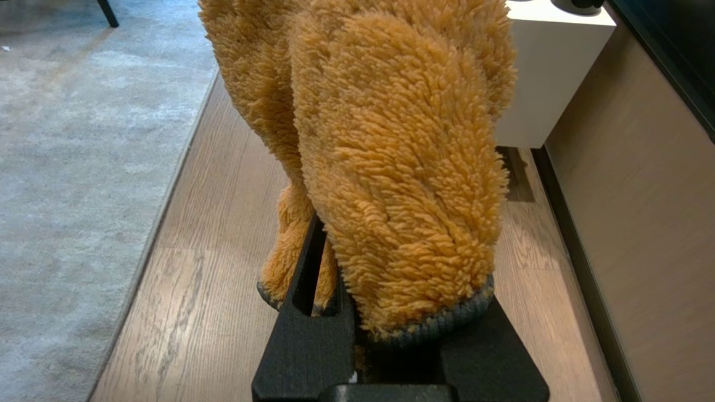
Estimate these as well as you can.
Q: what is the distance from camera to the spot at [541, 206] minus the distance to the spot at [84, 325]
Tell me briefly.
A: Just about 28.2 centimeters.
Q: Report the depth value at the spot at [709, 358]. Answer in a sentence.
A: It's 56.2 centimeters away.
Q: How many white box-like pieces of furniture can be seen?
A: There is one white box-like piece of furniture.
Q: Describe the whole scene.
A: A fluffy orange-brown plush item with dark trim at its ends hangs in front of the camera, by the black gripper. Below it is a wooden floor, with a blue-grey rug on the left. A white box-like piece of furniture and a plain brownish panel are on the right.
Q: What is the depth value of the spot at [115, 377]? Answer in a sentence.
A: It's about 66.6 centimeters away.
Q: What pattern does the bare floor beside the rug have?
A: It has a wood grain pattern.
Q: Check whether the distance from the camera to the floor located at [208, 230] is below 100 centimeters.
A: Yes.
